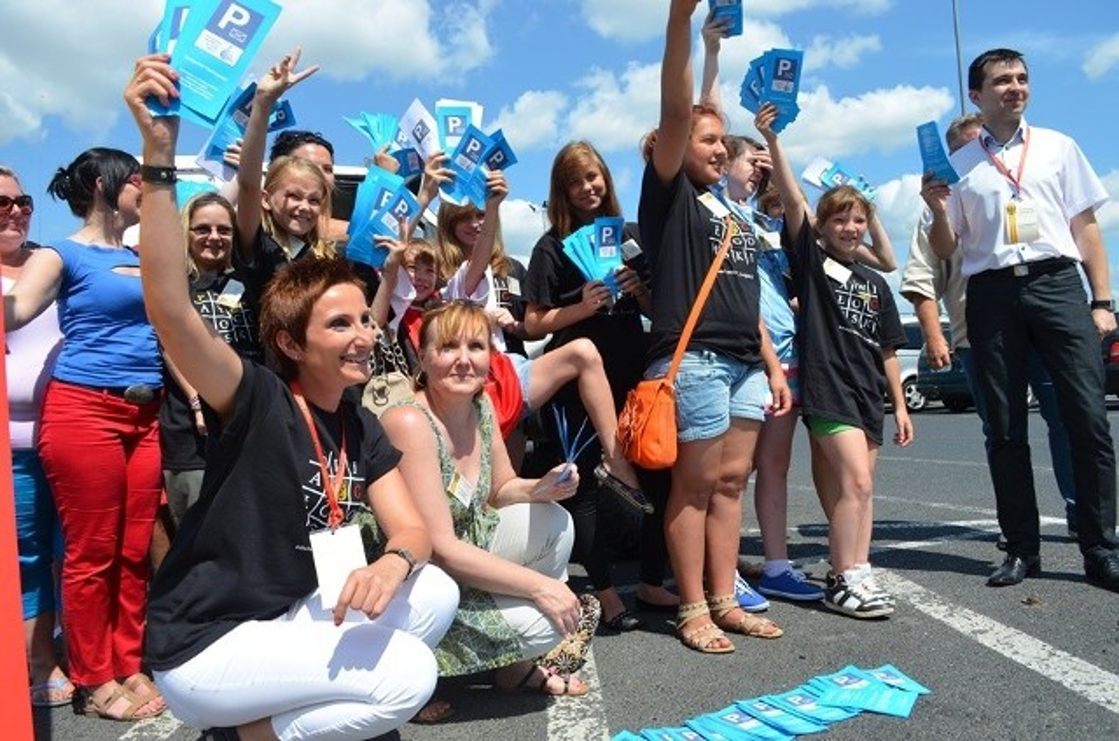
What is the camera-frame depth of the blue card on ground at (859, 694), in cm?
310.4
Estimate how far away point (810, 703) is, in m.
3.023
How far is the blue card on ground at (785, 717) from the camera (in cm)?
293.8
